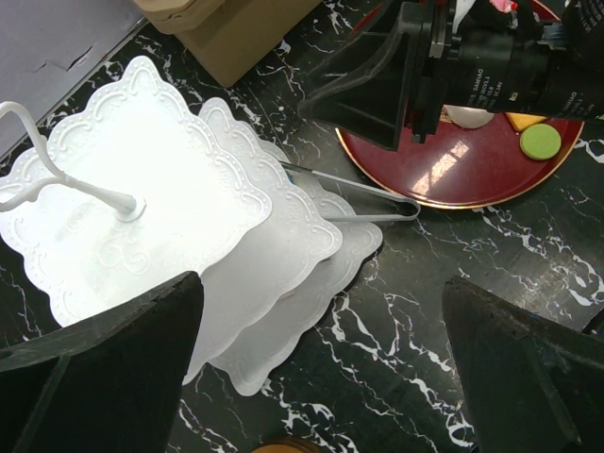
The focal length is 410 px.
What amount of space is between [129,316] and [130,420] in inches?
0.95

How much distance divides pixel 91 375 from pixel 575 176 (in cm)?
52.8

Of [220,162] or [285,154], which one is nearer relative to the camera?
[220,162]

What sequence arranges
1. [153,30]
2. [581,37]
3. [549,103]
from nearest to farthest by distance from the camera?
[581,37] < [549,103] < [153,30]

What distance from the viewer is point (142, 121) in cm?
27.7

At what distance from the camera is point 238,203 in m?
0.25

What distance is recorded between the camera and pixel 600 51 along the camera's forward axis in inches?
7.85

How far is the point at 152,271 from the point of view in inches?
10.03

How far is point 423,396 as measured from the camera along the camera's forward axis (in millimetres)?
443

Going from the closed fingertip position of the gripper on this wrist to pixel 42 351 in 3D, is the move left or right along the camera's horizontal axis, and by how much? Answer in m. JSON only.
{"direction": "left", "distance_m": 0.056}

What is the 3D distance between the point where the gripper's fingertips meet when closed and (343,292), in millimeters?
343

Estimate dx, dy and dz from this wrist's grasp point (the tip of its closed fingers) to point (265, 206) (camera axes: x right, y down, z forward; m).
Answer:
(-0.028, -0.031, 0.095)

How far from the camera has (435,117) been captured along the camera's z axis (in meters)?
0.26

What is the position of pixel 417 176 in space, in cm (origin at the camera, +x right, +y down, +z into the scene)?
(14.1, -6.1, 48.9)

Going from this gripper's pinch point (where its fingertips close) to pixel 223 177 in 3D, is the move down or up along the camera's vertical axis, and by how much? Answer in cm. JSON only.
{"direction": "up", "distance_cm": 4.9}

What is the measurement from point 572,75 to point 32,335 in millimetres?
649

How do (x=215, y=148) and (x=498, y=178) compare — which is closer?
(x=215, y=148)

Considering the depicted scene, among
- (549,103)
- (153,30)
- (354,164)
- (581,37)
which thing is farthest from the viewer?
(153,30)

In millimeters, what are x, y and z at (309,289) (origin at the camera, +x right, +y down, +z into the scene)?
(9, 74, 486)

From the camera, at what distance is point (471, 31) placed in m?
0.23

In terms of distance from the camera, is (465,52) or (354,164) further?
(354,164)

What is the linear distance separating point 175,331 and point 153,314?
17 millimetres

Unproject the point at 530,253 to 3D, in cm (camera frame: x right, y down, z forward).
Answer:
(26.2, 3.1, 45.0)

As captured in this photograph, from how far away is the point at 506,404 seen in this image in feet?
0.30

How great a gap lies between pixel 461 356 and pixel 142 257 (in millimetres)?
203

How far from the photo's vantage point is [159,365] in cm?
11.2

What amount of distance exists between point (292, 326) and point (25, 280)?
0.38 meters
